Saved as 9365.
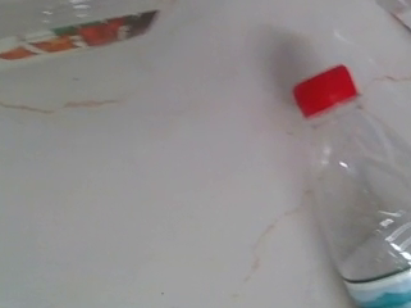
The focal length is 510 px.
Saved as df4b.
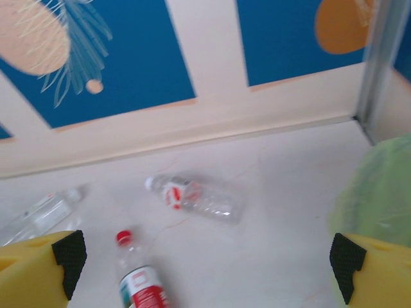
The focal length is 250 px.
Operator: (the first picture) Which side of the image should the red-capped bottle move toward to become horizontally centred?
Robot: Left.
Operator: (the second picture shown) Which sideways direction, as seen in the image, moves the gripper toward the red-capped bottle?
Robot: Left.
